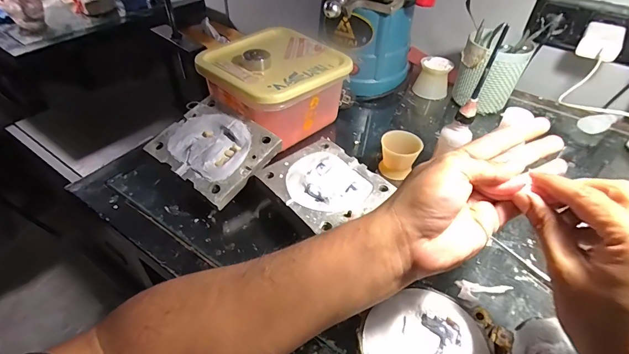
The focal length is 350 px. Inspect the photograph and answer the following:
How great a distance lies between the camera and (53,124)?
3.140 ft

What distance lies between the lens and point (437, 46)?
751mm

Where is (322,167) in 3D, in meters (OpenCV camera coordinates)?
(0.010, -0.011, 0.419)

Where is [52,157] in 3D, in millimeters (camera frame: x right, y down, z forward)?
(-801, -60, 1070)

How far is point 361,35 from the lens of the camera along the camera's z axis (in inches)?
21.55

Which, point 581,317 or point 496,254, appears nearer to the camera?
point 581,317

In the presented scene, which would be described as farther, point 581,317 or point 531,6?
point 531,6

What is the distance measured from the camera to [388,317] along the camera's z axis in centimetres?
29.9

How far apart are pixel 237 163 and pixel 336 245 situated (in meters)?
0.20

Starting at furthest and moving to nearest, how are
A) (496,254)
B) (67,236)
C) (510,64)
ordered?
(67,236) → (510,64) → (496,254)

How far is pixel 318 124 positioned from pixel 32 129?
856 millimetres

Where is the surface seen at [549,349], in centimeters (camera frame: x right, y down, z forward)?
(19.6, 14.4, 29.1)

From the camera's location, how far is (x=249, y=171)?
0.41 m

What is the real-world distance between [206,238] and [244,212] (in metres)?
0.06

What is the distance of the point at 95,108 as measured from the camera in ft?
3.40

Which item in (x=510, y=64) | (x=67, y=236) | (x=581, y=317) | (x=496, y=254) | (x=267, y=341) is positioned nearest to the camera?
(x=581, y=317)

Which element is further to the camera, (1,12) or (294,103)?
(1,12)

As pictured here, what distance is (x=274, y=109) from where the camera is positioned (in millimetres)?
422

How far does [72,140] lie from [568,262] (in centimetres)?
124.7

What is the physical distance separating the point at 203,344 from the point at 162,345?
27 millimetres

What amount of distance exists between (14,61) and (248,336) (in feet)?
2.92

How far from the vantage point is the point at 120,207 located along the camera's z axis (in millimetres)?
420

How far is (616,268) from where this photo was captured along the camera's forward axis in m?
0.20
